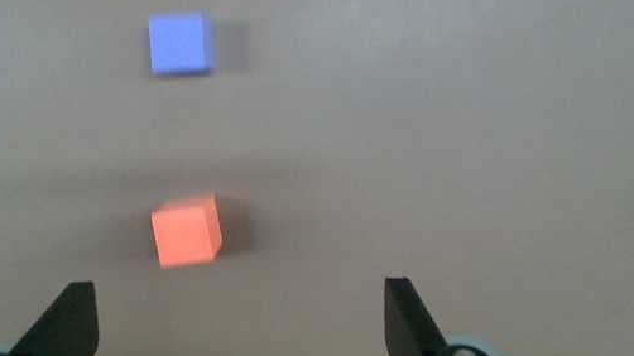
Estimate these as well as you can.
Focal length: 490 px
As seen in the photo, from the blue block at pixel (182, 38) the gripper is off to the right.
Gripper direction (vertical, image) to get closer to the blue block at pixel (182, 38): up.
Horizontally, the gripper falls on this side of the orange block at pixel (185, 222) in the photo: right
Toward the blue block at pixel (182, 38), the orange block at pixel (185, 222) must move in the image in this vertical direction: up.
